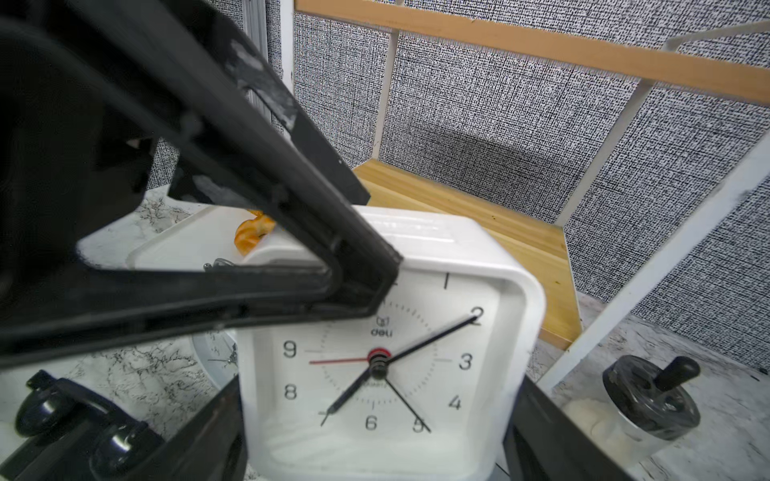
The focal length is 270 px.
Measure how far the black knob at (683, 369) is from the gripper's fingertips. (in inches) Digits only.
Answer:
12.1
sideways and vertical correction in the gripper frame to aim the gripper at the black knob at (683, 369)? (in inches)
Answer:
right by 10.5 / down by 4.6
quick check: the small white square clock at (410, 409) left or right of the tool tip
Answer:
right
